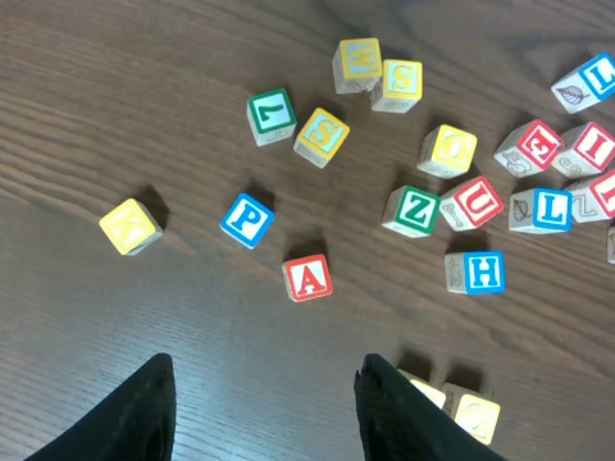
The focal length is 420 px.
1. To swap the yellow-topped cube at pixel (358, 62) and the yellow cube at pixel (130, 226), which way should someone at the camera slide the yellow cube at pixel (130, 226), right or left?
right
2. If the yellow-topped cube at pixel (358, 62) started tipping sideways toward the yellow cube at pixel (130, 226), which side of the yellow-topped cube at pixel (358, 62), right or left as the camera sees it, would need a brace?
left
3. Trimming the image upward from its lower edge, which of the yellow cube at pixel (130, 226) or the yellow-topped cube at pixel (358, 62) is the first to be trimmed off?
the yellow cube
